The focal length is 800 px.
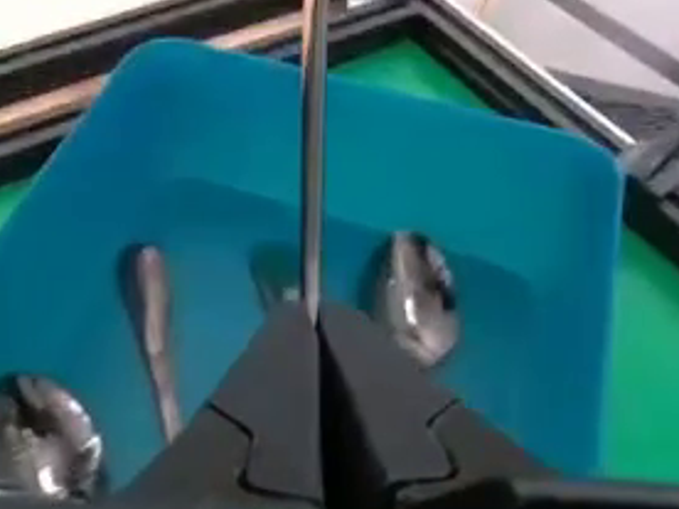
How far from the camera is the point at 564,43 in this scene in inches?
74.14

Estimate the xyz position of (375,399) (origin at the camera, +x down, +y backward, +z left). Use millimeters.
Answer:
(14, -78, -3)

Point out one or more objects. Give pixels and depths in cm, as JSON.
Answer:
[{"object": "blue bin", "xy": [508, 151], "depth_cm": 32.3}]

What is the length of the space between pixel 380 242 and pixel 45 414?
0.157m

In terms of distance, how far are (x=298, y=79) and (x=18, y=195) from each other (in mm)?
135

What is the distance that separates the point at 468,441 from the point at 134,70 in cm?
26.7

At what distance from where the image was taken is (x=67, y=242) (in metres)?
0.285

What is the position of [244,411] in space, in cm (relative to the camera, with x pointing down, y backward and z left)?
(1.4, -7.4, 0.9)

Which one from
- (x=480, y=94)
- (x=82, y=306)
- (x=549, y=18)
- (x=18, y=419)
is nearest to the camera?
(x=18, y=419)

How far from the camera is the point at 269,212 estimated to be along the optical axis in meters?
0.348

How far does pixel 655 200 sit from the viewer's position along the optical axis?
35.8cm

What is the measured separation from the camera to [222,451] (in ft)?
0.219

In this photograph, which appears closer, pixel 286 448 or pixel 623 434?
pixel 286 448

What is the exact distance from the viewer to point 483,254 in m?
0.347

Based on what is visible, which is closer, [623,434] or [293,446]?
[293,446]

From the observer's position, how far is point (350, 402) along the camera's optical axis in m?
0.079

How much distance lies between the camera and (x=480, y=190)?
33.9 centimetres

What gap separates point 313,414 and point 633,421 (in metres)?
0.260
